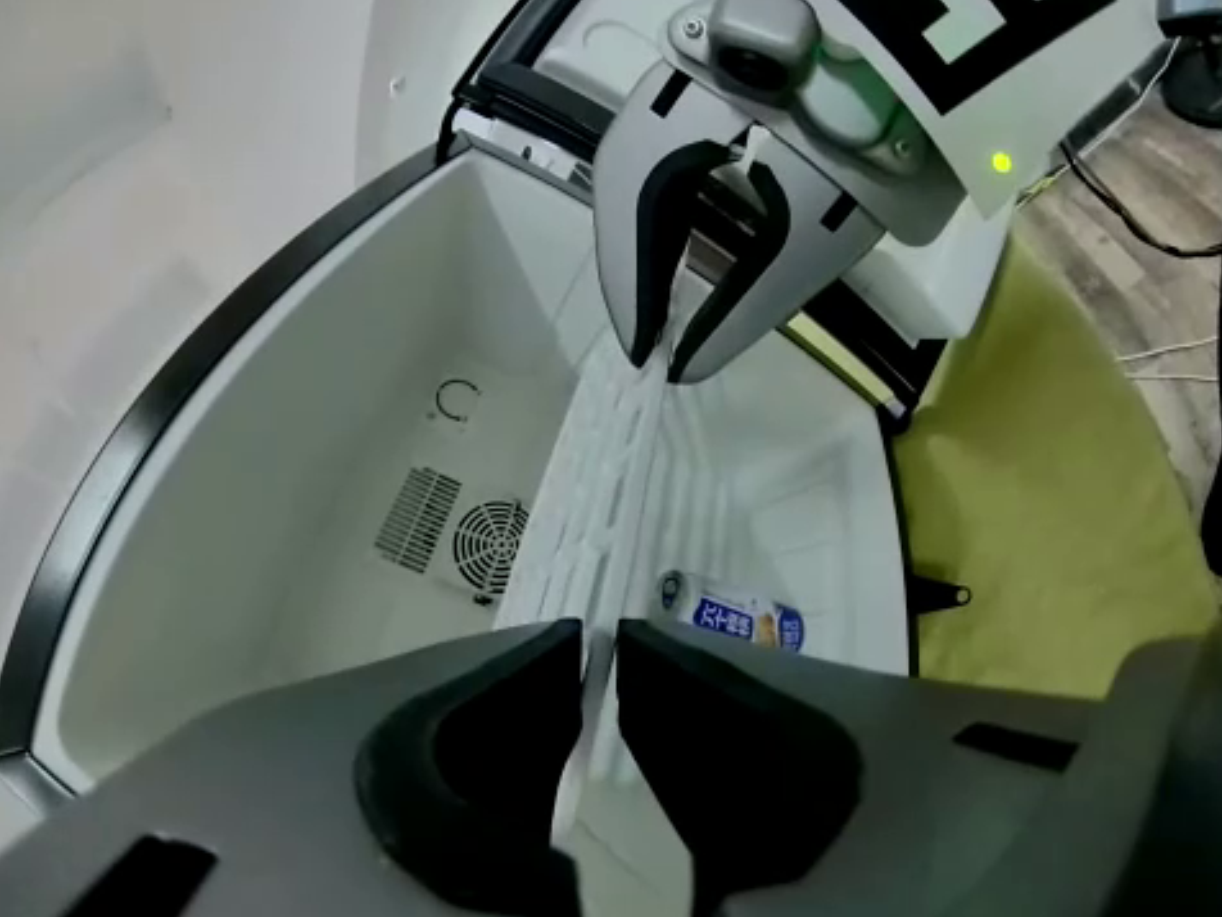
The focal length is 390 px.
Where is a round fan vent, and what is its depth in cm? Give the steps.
Pixel: (489, 535)
Edges: (472, 584), (497, 503)
Size in the image = sqrt((497 - 472)**2 + (584 - 503)**2) = 85 px
Physical size ~ 7.3 cm
Distance from the camera = focal length * physical size / size in the image = 390 * 7.3 / 85 = 33.5 cm
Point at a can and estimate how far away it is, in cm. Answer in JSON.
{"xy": [730, 612], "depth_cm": 26.4}
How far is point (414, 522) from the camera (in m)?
0.305
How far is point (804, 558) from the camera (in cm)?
32.9
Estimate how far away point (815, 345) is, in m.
0.322
